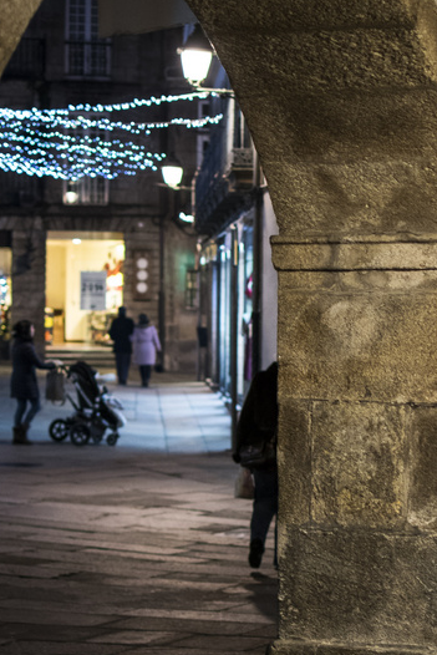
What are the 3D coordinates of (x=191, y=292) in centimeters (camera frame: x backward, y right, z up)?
(-3575, -60, 78)

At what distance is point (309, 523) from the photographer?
208 inches

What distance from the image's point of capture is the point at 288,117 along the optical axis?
16.6 ft

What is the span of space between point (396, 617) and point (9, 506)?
6.82 meters

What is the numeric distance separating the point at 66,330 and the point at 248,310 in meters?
19.6

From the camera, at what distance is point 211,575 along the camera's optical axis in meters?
8.96

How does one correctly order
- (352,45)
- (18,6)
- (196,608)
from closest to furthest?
(18,6)
(352,45)
(196,608)

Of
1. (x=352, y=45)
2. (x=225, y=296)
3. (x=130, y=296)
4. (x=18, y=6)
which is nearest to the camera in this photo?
(x=18, y=6)

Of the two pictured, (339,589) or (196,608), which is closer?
(339,589)

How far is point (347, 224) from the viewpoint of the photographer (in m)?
5.26

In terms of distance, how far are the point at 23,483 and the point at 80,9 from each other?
81.5 ft

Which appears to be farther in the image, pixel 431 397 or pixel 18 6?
pixel 431 397

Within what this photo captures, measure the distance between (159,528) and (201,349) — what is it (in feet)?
68.1

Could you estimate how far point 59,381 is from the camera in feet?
70.5

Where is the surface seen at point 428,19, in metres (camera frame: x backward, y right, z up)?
(-4.76, 0.61, 0.90)

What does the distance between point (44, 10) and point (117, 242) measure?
17.4ft

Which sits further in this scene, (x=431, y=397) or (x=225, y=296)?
(x=225, y=296)

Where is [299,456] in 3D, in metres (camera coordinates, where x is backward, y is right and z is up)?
(-5.32, 0.27, -0.43)

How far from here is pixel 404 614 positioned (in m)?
5.13

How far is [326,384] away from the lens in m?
5.29

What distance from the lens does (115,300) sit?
36.7 m

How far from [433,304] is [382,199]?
0.37 meters

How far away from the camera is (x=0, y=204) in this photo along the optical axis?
36.0 meters
